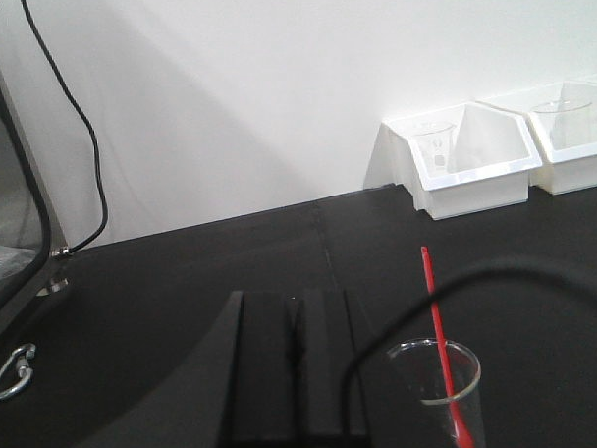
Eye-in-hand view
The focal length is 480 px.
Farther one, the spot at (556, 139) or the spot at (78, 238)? the spot at (78, 238)
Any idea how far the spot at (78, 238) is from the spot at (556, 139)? approx. 79.3 cm
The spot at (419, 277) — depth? approx. 53.5 cm
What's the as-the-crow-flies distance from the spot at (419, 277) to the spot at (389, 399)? approx. 47.3 cm
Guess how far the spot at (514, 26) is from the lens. approx. 78.7 cm
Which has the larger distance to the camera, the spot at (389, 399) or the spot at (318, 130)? the spot at (318, 130)
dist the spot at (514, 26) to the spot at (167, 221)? approx. 67.3 cm
